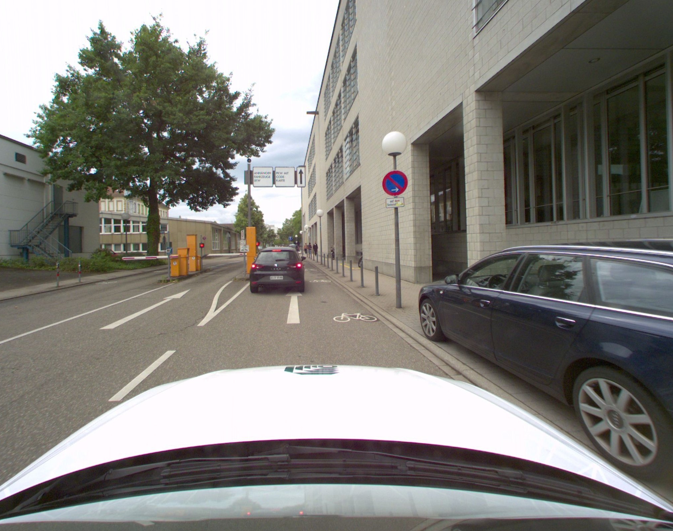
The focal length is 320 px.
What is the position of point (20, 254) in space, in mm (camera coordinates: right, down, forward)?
(-21078, -675, 19583)

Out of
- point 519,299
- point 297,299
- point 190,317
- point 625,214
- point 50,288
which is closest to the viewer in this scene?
point 519,299

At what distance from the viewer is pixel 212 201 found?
28.8 m

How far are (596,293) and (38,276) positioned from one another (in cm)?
2078

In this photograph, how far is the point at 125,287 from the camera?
1182cm

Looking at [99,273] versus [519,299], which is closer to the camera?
[519,299]

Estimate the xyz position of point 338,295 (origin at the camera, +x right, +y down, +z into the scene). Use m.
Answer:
(-0.01, 0.84, 9.69)

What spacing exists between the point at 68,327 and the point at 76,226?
85.7ft

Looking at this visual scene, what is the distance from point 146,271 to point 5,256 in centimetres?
882

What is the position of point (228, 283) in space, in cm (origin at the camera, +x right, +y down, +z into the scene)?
(-426, 70, 1229)

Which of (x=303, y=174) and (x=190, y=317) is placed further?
(x=303, y=174)

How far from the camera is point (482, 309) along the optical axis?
12.1 feet

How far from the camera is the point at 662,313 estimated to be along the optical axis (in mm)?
2177

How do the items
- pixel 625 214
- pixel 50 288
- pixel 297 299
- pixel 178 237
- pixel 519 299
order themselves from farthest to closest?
1. pixel 178 237
2. pixel 50 288
3. pixel 297 299
4. pixel 625 214
5. pixel 519 299

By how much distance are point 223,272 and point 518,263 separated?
16.4m

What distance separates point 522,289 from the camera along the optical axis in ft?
11.3

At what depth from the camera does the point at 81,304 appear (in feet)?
27.6

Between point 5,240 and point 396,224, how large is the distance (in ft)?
79.1

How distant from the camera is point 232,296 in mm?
9251

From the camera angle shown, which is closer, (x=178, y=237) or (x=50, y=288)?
(x=50, y=288)

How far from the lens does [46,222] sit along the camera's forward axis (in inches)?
834

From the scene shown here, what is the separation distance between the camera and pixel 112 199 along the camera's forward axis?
18.7 m

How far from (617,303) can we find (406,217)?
9.63 metres
